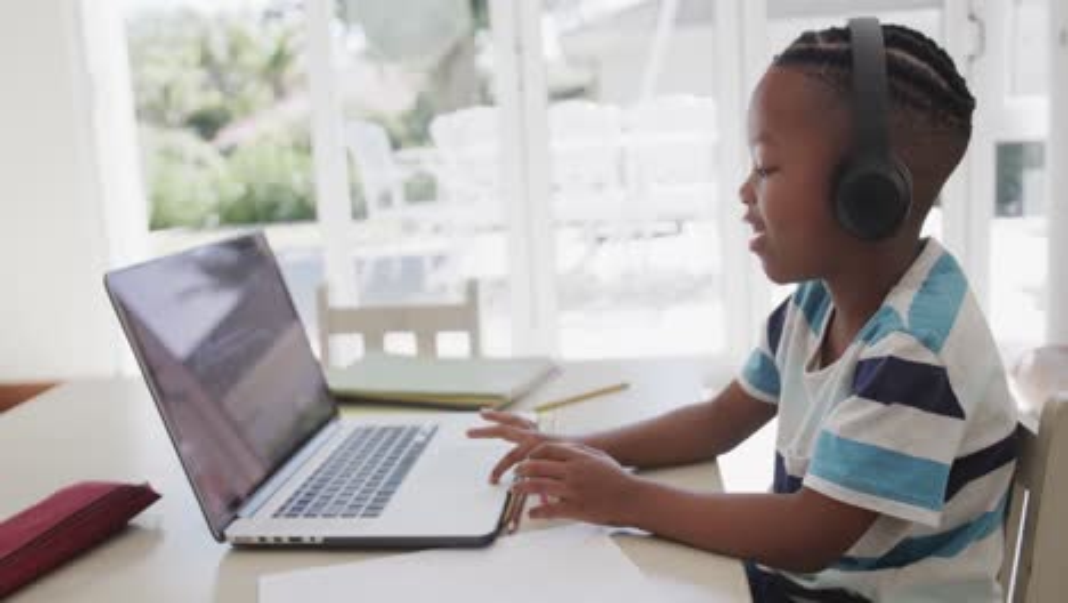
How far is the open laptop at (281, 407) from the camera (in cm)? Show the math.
Edges: (147, 260), (480, 546)
Physical size parallel to the image plane ≈ 41.3 cm
Apparent size = sqrt((480 - 147)^2 + (546 - 260)^2) = 439 px
Focal length ≈ 990 px
Distance = focal length * physical size / apparent size = 990 * 41.3 / 439 = 93.1 cm
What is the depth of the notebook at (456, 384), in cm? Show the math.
Edges: (326, 373), (552, 377)
Physical size parallel to the image plane ≈ 31.3 cm
Apparent size = sqrt((552 - 326)^2 + (377 - 373)^2) = 226 px
Distance = focal length * physical size / apparent size = 990 * 31.3 / 226 = 137.1 cm
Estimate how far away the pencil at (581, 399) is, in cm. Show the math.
Edges: (533, 410), (630, 385)
Physical size parallel to the image plane ≈ 13.2 cm
Apparent size = sqrt((630 - 533)^2 + (410 - 385)^2) = 100 px
Distance = focal length * physical size / apparent size = 990 * 13.2 / 100 = 130.7 cm
